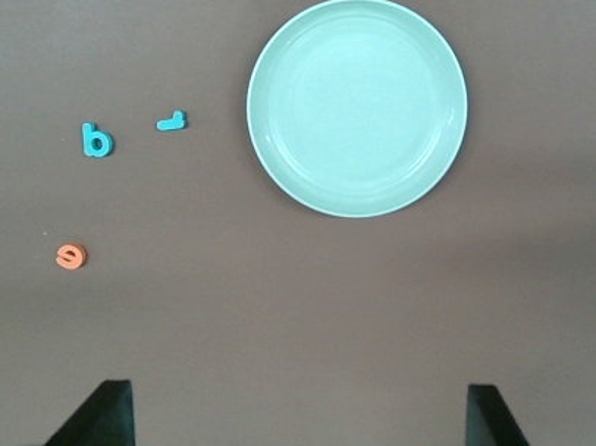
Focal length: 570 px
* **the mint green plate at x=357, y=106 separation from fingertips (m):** 0.393
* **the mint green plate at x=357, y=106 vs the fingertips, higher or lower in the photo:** higher
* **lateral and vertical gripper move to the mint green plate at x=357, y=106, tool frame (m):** right by 0.028, up by 0.095
